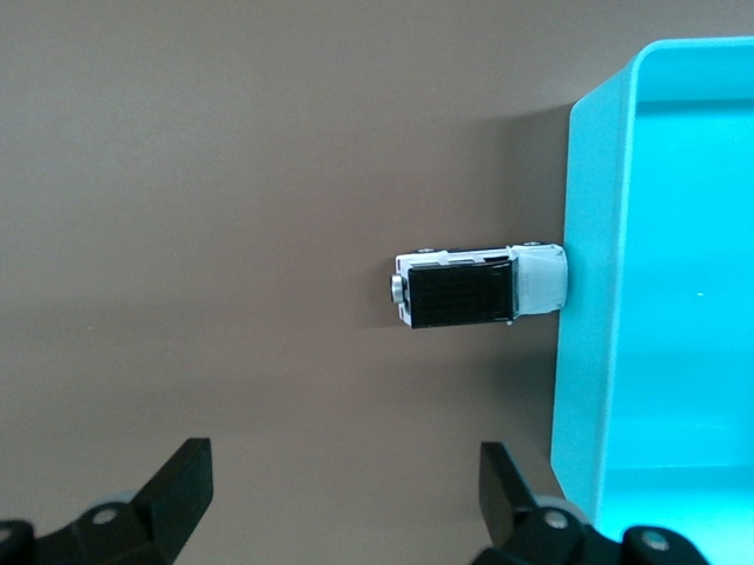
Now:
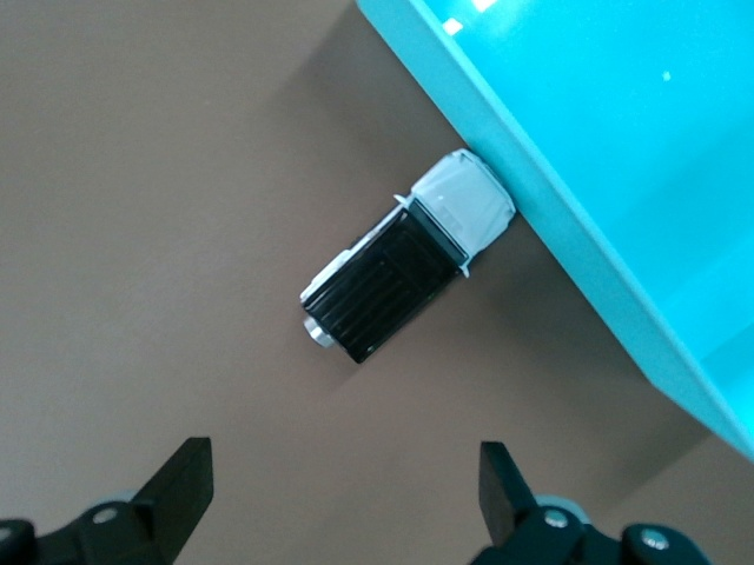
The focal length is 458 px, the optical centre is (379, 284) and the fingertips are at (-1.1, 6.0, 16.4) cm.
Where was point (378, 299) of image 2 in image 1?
[454, 299]
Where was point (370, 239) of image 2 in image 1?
[474, 260]
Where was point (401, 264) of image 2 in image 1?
[484, 291]
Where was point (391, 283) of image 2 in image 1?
[469, 296]
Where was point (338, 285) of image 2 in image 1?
[438, 274]
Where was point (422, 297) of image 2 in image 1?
[479, 318]
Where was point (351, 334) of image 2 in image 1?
[423, 307]
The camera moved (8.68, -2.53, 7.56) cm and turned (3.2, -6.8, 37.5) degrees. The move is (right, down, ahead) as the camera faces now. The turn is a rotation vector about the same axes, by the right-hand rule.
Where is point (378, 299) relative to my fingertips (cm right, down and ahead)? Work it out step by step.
Same point in image 1: (454, 299)
Lens distortion: small
With the camera's turn undone = (454, 299) rotated by (-3.2, 6.8, -37.5) degrees = (509, 256)
Disparity in x = 509 - 378 = 131 px
Pixels from centre = 509 - 379 = 130 px
Depth = (focal length × move right - pixels from centre × move ahead) / disparity = (458 × 8.68 - 130 × 7.56) / 131 = (3975.44 - 982.8) / 131 = 2992.64 / 131 = 22.8 cm
Right of the camera = (x - centre x) × depth / focal length = (378 - 379) × 22.8 / 458 = 0.0 cm
Down from the camera = (y - centre y) × depth / focal length = (299 - 284) × 22.8 / 458 = 0.7 cm
From the fingertips = (right, down, depth) - fingertips = (0.0, 0.7, 22.8) - (-1.1, 6.0, 16.4) = (1.1, -5.3, 6.4) cm
Between the fingers? no
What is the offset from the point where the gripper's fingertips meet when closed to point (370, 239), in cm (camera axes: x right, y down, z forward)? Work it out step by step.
Same point in image 1: (474, 260)
Lens distortion: small
With the camera's turn undone = (474, 260) rotated by (-3.2, 6.8, -37.5) degrees = (501, 212)
Disparity in x = 501 - 370 = 131 px
Pixels from centre = 501 - 379 = 122 px
Depth = (focal length × move right - pixels from centre × move ahead) / disparity = (458 × 8.68 - 122 × 7.56) / 131 = (3975.44 - 922.32) / 131 = 3053.12 / 131 = 23.3 cm
Right of the camera = (x - centre x) × depth / focal length = (370 - 379) × 23.3 / 458 = -0.5 cm
Down from the camera = (y - centre y) × depth / focal length = (239 - 284) × 23.3 / 458 = -2.3 cm
From the fingertips = (right, down, depth) - fingertips = (-0.5, -2.3, 23.3) - (-1.1, 6.0, 16.4) = (0.6, -8.3, 6.9) cm
Between the fingers? no
